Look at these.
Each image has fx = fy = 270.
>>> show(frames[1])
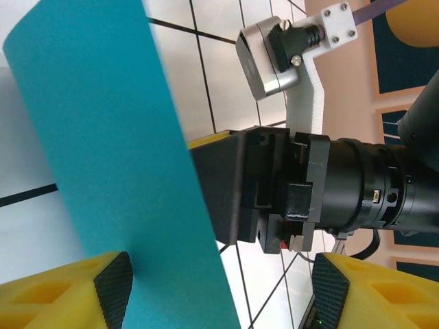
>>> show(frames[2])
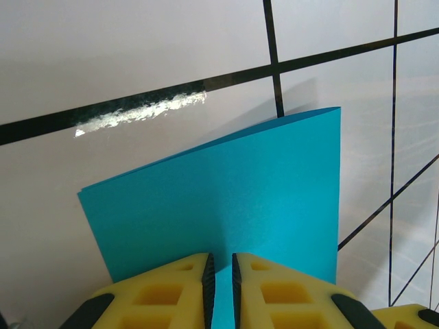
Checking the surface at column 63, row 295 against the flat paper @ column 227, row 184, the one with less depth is the surface at column 63, row 295.
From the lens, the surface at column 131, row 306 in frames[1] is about 0.101 m away.
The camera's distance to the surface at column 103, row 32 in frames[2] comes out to 0.063 m.
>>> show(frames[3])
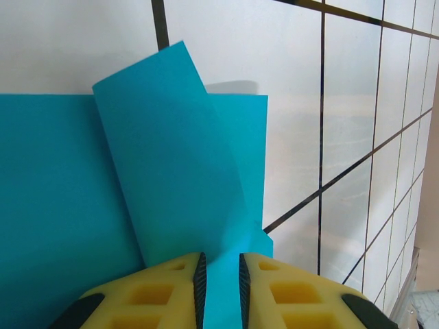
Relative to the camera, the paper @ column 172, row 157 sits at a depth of 0.075 m.
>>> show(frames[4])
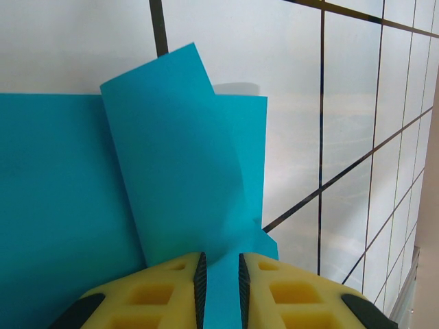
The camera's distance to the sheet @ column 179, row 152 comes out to 0.078 m.
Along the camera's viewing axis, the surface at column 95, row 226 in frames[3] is 0.067 m out.
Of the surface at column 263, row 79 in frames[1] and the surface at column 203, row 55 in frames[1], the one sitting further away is the surface at column 203, row 55 in frames[1].
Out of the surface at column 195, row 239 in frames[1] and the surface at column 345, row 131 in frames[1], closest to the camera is the surface at column 195, row 239 in frames[1].
